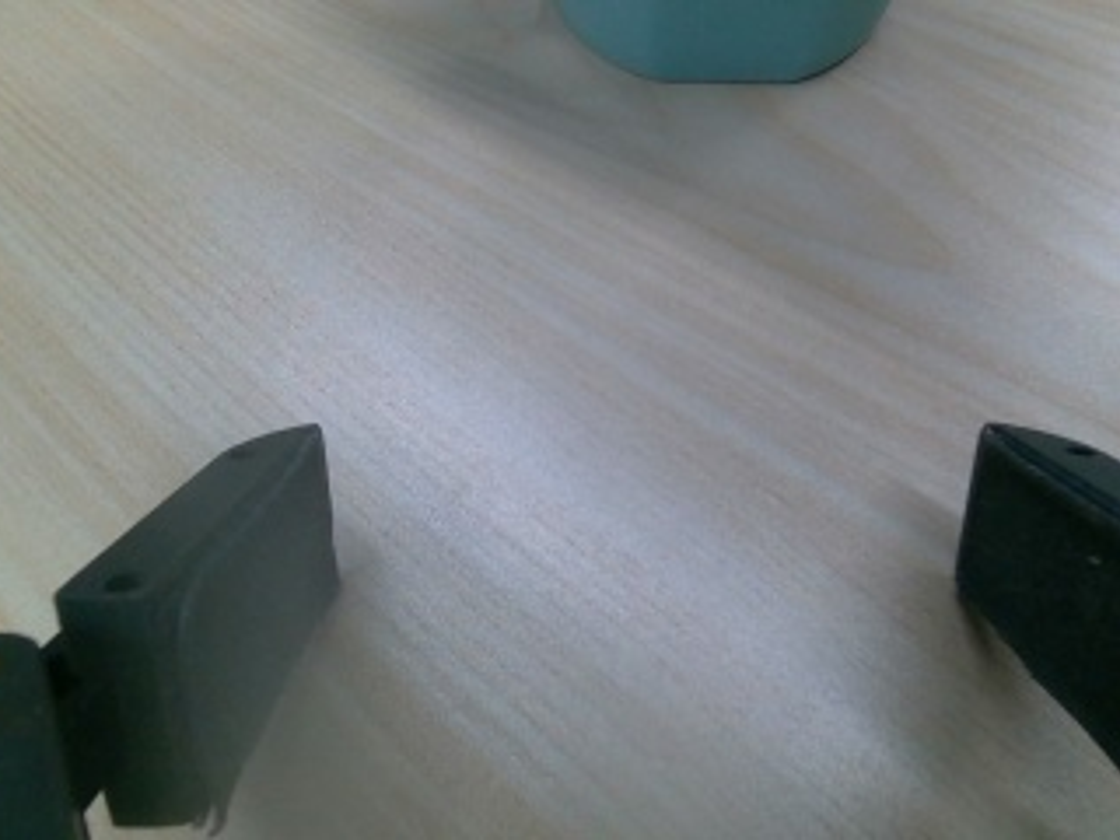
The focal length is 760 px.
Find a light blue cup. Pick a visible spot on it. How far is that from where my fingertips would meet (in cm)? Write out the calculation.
Where the fingertips would meet: pixel (636, 463), depth ~ 11.2 cm
Light blue cup: pixel (673, 40), depth ~ 14.0 cm
Ahead = object depth - fingertip depth = 14.0 - 11.2 = 2.8 cm
Right of the fingertips ~ 0.9 cm
Down from the fingertips ~ -7.7 cm
Total distance = sqrt(ahead**2 + right**2 + down**2) = sqrt(2.8**2 + 0.9**2 + (-7.7)**2) = 8.2 cm
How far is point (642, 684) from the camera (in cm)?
9.8
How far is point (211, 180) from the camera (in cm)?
14.0
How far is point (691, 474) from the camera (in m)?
0.111
